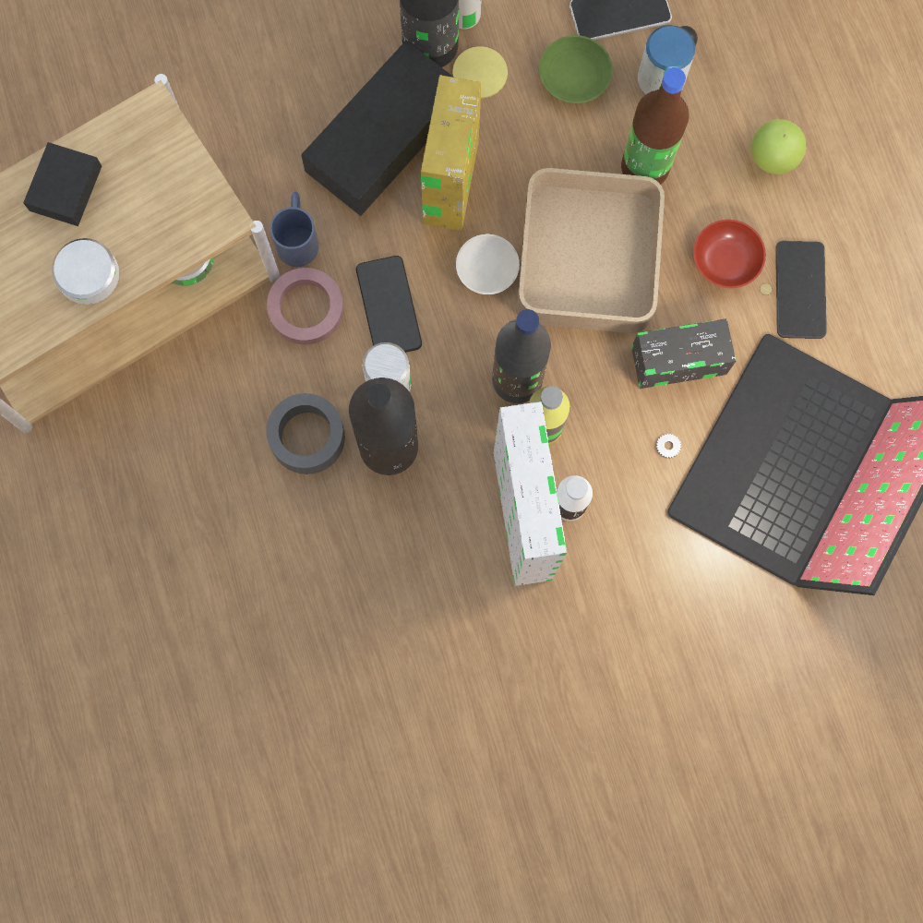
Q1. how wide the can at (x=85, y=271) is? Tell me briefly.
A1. 0.08 m wide.

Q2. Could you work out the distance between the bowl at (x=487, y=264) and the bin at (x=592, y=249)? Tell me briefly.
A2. Around 0.16 m, point to point.

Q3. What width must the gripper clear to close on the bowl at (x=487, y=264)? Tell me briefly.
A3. Around 0.09 m across.

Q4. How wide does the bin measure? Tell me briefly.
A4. About 0.21 m, judging by the image.

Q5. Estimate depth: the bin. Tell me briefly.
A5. About 2.27 m.

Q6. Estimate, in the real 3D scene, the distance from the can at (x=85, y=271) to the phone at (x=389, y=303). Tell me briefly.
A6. Close to 0.47 m.

